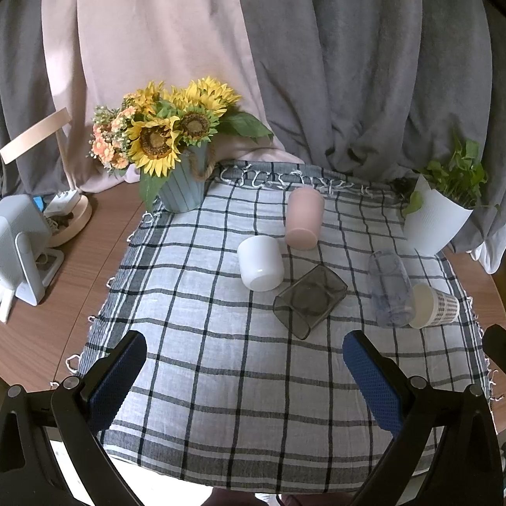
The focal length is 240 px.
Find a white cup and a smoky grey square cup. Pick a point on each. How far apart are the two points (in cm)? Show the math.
White cup: pixel (261, 264), depth ≈ 33.3 cm
Smoky grey square cup: pixel (310, 300), depth ≈ 35.2 cm
Difference in the image plane ≈ 9.3 cm
Depth difference = 35.2 - 33.3 = 1.9 cm
Straight-line distance = √(difference in the image plane² + depth difference²) = √(9.3² + 1.9²) = 9.5 cm
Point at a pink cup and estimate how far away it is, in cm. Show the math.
Location: (304, 218)
Edge pixels: (285, 215), (322, 220)
Apparent size = √((322 - 285)² + (220 - 215)²) = 37 px
Real size ≈ 6.6 cm
Depth = focal length × real size / apparent size = 240 × 6.6 / 37 = 42.8 cm
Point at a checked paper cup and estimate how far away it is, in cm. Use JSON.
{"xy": [436, 306], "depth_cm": 27.0}
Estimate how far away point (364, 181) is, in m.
0.510
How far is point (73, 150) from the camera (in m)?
0.485
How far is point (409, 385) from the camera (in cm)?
6.0
